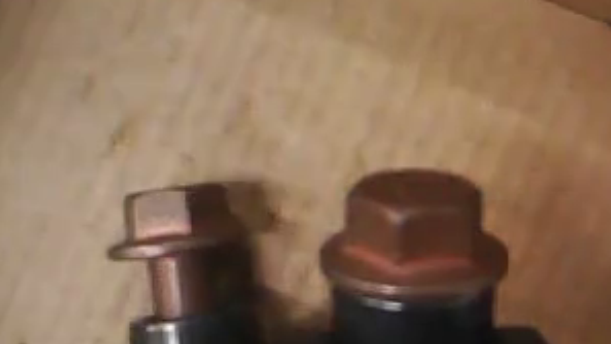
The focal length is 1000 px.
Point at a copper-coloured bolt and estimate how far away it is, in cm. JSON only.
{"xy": [412, 244], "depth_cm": 10.4}
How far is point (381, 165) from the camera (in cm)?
15.9
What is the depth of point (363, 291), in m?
0.103
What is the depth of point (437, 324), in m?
0.102
